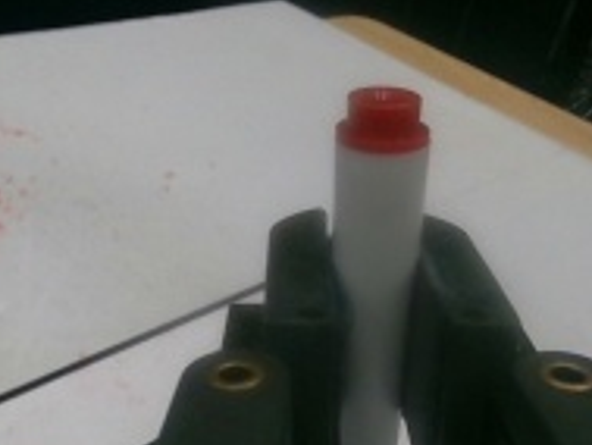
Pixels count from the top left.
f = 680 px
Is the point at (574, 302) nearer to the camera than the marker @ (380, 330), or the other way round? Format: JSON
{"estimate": "marker @ (380, 330)"}
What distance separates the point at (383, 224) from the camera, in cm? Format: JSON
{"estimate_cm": 8.4}
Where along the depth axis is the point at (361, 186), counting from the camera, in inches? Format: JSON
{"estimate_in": 3.3}
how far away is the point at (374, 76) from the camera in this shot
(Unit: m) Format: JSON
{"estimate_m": 0.464}
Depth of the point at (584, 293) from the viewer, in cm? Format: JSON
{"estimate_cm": 29.3}
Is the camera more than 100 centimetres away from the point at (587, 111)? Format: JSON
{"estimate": true}
